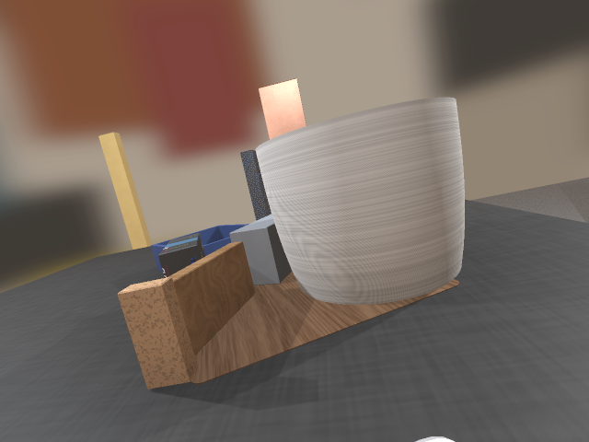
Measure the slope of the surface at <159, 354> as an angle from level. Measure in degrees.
90°
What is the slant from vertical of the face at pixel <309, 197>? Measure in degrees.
2°
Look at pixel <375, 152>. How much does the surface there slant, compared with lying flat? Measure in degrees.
89°
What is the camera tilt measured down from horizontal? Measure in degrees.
8°
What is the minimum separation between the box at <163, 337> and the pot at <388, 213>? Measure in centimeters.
10.3 cm
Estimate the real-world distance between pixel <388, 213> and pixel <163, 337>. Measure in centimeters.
17.2 cm
